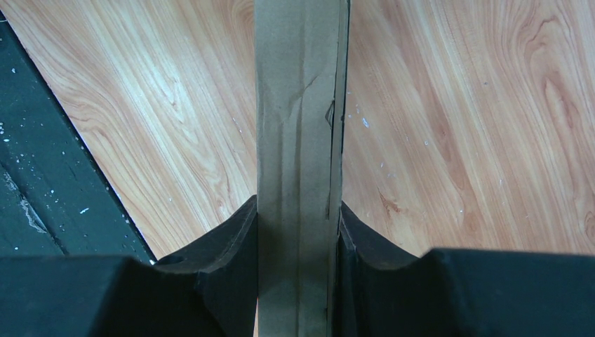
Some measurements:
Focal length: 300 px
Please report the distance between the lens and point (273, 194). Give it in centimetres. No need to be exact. 12
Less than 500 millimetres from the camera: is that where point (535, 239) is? Yep
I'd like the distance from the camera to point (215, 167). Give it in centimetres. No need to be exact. 25
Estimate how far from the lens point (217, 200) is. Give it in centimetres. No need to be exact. 25
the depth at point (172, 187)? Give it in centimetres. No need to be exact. 25
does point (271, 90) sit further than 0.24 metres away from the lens Nope
